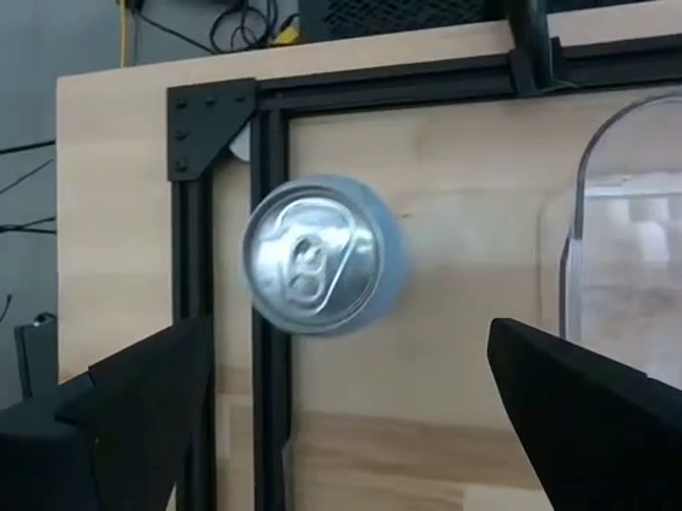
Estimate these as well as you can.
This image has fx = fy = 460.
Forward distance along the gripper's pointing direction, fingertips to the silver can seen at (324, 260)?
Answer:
6.1 cm.
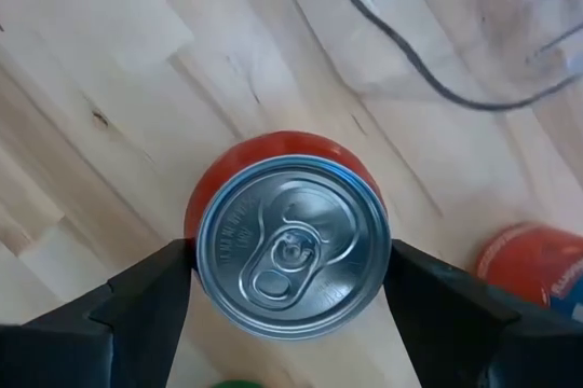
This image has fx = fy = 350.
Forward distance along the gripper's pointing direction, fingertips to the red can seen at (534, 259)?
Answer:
7.0 cm.
